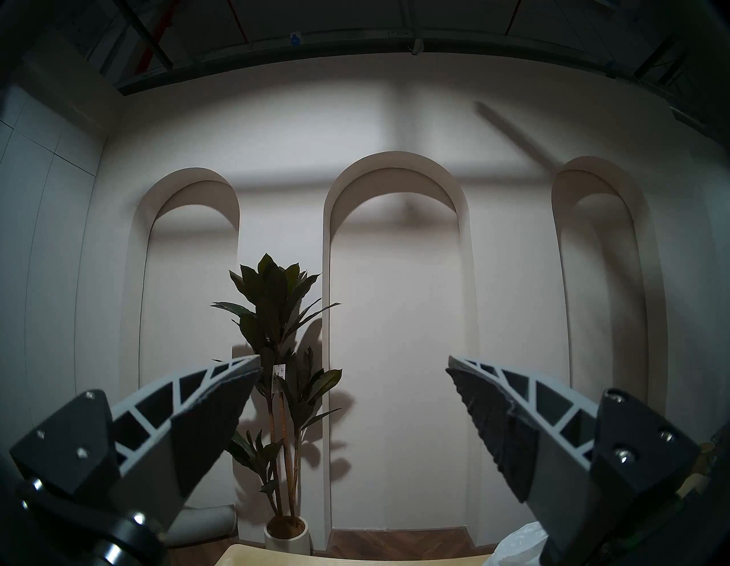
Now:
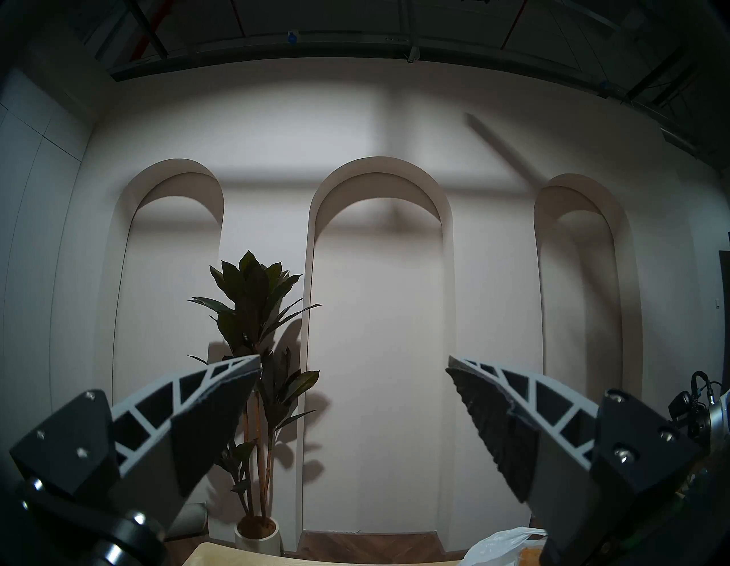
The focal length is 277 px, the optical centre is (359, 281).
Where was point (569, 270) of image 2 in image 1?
[591, 255]
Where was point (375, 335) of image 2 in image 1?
[396, 331]
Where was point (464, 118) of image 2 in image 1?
[473, 107]
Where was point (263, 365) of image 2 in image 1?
[285, 366]
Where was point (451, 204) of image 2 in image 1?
[466, 195]
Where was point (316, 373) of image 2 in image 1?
[339, 372]
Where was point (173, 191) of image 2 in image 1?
[189, 200]
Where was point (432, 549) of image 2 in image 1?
[461, 544]
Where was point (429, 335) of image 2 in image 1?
[450, 329]
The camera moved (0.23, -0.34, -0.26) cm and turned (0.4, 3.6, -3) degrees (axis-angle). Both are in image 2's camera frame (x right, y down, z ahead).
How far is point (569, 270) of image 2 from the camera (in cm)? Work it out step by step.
Match in image 1: (591, 255)
Lens distortion: too large to triangulate
Depth ≈ 168.0 cm
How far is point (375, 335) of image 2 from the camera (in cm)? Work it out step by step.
Match in image 1: (396, 331)
Lens distortion: small
Corrected for the turn = (396, 331) rotated by (-0.4, -3.6, 3) degrees = (376, 334)
Disparity in x = 376 - 375 = 1 px, too small to triangulate
Depth ≈ 160.1 cm
